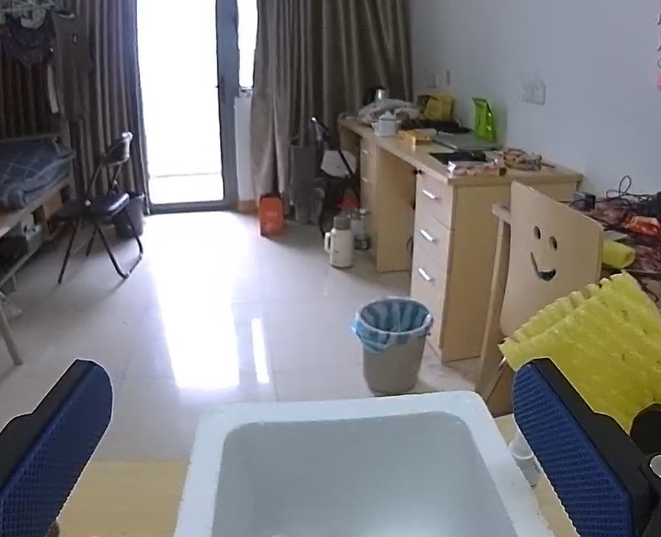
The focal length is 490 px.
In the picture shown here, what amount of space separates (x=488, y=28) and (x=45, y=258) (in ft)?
9.622

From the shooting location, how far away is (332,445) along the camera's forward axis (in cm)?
28.2

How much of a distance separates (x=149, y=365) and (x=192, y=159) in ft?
6.998

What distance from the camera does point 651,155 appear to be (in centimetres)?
127.5

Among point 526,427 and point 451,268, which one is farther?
point 451,268

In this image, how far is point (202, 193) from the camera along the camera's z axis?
3.641 meters

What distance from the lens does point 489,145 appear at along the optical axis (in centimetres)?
219.0

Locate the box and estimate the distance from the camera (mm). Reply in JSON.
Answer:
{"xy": [189, 501], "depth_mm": 213}

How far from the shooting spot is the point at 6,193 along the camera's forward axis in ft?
7.397

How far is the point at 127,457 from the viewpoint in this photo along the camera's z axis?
1.339 m

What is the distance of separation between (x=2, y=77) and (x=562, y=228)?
12.139ft

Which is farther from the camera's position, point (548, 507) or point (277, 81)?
point (277, 81)

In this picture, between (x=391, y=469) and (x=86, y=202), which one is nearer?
(x=391, y=469)

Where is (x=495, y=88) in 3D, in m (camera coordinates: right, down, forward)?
(0.829, -0.871, 2.202)

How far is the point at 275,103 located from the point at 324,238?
1.028 m

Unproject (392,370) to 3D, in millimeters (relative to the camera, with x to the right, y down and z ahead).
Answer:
(211, 351, 1641)

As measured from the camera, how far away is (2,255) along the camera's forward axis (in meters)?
2.415

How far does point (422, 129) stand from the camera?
246.1cm
